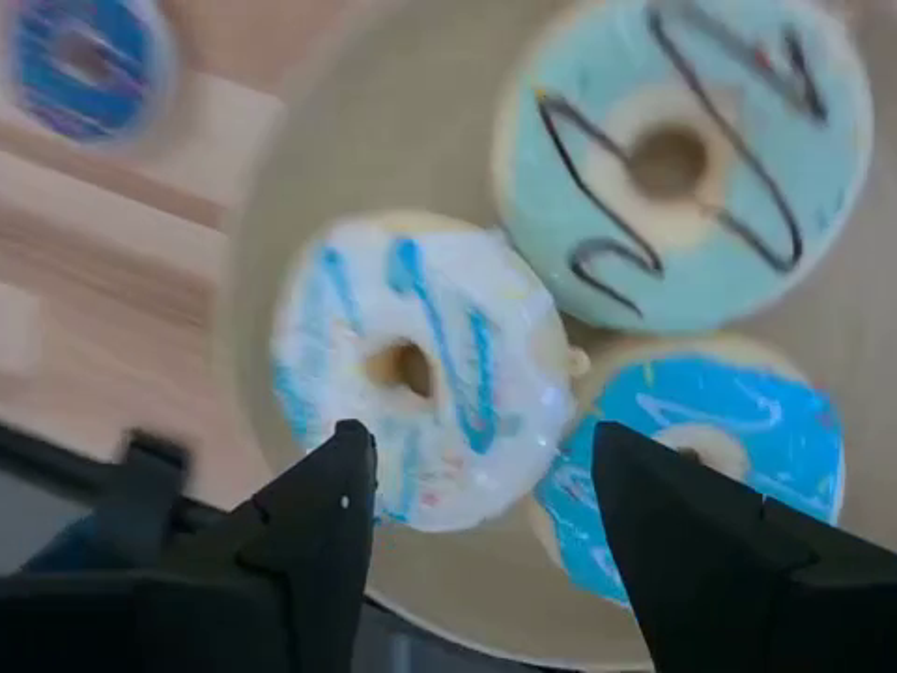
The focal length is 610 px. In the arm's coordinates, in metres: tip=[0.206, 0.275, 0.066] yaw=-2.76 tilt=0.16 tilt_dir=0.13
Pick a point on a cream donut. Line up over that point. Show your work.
Cream donut: pixel (412, 371)
Where the gripper would land: (494, 386)
Gap right in the image ≈ -0.021 m
Gap up in the image ≈ -0.004 m
Image right, in the arm's axes = (cos(yaw), sin(yaw)) = (cos(-2.76), sin(-2.76)) = (-0.928, -0.372)
Image up, in the arm's axes = (-sin(yaw), cos(yaw)) = (0.372, -0.928)
Move = gap right * image right + gap up * image up = -0.021 * (-0.928, -0.372) + (-0.004) * (0.372, -0.928) = (0.018, 0.012) m
Goal = tip + move = (0.206, 0.275) + (0.018, 0.012) = (0.224, 0.287) m
Length of the move = sqrt(0.018^2 + 0.012^2) = 0.022 m
Already lined up (within 0.02 m)? 0.022 >= 0.02, so no
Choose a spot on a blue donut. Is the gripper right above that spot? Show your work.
Blue donut: pixel (782, 438)
Where the gripper would land: (494, 386)
Gap right in the image ≈ 0.069 m
Gap up in the image ≈ -0.016 m
Image right, in the arm's axes = (cos(yaw), sin(yaw)) = (cos(-2.76), sin(-2.76)) = (-0.928, -0.372)
Image up, in the arm's axes = (-sin(yaw), cos(yaw)) = (0.372, -0.928)
Move = gap right * image right + gap up * image up = 0.069 * (-0.928, -0.372) + (-0.016) * (0.372, -0.928) = (-0.070, -0.011) m
Goal = tip + move = (0.206, 0.275) + (-0.070, -0.011) = (0.136, 0.264) m
Length of the move = sqrt((-0.070)^2 + (-0.011)^2) = 0.071 m
Lined up (within 0.02 m)? 0.071 >= 0.02, so no
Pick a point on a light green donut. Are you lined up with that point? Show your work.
Light green donut: pixel (681, 159)
Where the gripper would land: (494, 386)
Gap right in the image ≈ 0.041 m
Gap up in the image ≈ 0.047 m
Image right, in the arm's axes = (cos(yaw), sin(yaw)) = (cos(-2.76), sin(-2.76)) = (-0.928, -0.372)
Image up, in the arm's axes = (-sin(yaw), cos(yaw)) = (0.372, -0.928)
Move = gap right * image right + gap up * image up = 0.041 * (-0.928, -0.372) + 0.047 * (0.372, -0.928) = (-0.021, -0.059) m
Goal = tip + move = (0.206, 0.275) + (-0.021, -0.059) = (0.185, 0.216) m
Length of the move = sqrt((-0.021)^2 + (-0.059)^2) = 0.063 m
Lined up (within 0.02 m)? 0.063 >= 0.02, so no
